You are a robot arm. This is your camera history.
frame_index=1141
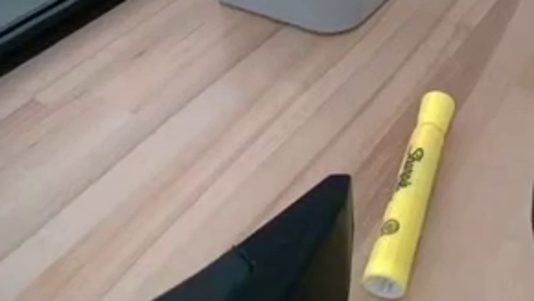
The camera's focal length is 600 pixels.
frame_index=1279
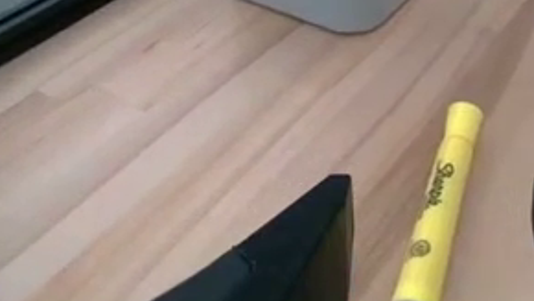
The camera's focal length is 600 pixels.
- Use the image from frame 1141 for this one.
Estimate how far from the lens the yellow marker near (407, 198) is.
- I'd estimate 10.6 in.
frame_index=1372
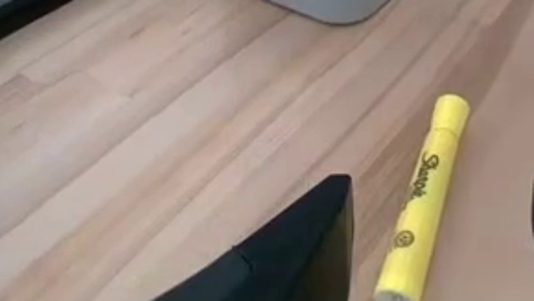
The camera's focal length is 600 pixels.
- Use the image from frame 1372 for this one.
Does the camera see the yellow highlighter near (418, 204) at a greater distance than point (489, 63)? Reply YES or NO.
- NO
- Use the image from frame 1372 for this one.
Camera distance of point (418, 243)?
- It's roughly 9.6 in from the lens.
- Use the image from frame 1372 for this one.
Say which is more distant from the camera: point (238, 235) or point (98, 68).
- Point (98, 68), I'd say.
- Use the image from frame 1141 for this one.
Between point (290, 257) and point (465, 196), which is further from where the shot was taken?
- Point (465, 196), I'd say.
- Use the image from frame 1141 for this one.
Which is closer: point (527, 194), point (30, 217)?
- The nearer one is point (527, 194).
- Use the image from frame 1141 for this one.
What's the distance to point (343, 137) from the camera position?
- 12.9 in.
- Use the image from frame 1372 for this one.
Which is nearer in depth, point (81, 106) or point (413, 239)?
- Point (413, 239).
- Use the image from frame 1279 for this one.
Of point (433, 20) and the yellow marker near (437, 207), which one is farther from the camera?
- Point (433, 20).
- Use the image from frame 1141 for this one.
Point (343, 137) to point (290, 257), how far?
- About 10.1 in apart.
